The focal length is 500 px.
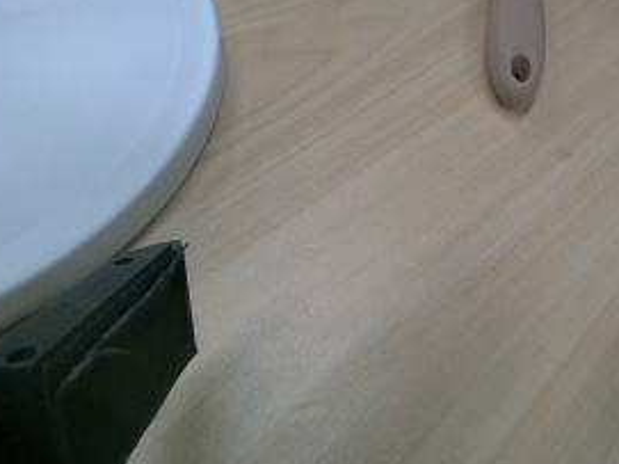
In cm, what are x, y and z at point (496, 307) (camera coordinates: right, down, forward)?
(5.3, 2.1, 13.4)

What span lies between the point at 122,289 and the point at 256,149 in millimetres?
88

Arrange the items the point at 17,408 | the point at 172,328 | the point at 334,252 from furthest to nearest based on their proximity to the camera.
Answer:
1. the point at 334,252
2. the point at 172,328
3. the point at 17,408

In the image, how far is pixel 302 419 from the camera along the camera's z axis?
116 mm

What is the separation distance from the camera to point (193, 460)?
0.111 m

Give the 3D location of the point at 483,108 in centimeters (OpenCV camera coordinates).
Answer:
(6.4, -4.5, 17.5)

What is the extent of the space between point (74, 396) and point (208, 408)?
5.9cm

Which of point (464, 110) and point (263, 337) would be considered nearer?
point (263, 337)

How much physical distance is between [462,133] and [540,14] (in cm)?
6.9

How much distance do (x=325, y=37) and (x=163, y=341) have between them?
0.460 ft

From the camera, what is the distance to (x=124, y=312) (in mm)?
73

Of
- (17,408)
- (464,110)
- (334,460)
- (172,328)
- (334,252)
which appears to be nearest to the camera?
(17,408)

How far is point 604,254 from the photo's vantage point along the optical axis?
0.146m

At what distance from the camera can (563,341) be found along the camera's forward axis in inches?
5.13

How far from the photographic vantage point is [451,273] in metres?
0.139

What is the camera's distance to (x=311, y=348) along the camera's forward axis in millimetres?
125

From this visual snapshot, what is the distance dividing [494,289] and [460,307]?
13mm

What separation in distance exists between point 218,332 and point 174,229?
3.2 centimetres

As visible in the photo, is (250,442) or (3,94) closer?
(250,442)

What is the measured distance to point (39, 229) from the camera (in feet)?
0.409

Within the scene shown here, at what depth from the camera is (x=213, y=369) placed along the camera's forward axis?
12.1cm

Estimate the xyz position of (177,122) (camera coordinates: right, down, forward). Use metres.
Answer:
(-0.036, -0.031, 0.144)

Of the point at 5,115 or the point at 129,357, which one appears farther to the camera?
the point at 5,115
